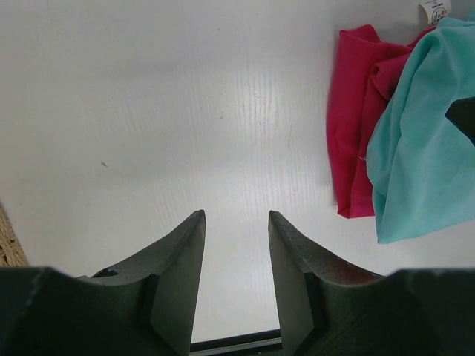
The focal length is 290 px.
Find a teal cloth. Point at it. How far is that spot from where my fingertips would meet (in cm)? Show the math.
Where the fingertips would meet: pixel (236, 216), depth ~ 14.9 cm
Teal cloth: pixel (419, 157), depth ~ 23.5 cm
Ahead = object depth - fingertip depth = 23.5 - 14.9 = 8.6 cm
Right of the fingertips ~ 14.9 cm
Down from the fingertips ~ -3.7 cm
Distance = sqrt(ahead**2 + right**2 + down**2) = sqrt(8.6**2 + 14.9**2 + (-3.7)**2) = 17.6 cm
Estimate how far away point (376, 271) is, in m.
0.392
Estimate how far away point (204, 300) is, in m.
0.381
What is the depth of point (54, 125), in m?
0.290
